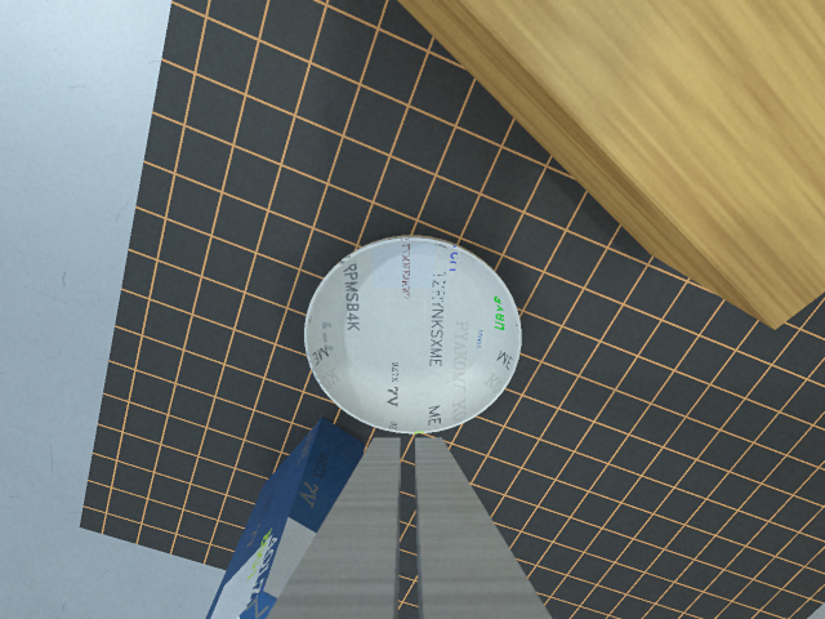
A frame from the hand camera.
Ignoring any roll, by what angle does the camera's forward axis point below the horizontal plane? 68 deg.
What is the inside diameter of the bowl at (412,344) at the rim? 86 mm.
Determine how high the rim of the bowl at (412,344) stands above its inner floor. 17 mm.
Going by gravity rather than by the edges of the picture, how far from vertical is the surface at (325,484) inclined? 0 deg.
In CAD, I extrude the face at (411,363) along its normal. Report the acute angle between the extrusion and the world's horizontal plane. 90 deg.
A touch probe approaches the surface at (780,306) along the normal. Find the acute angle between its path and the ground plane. 90 deg.
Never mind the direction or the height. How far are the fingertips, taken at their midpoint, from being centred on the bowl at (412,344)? 7 mm.
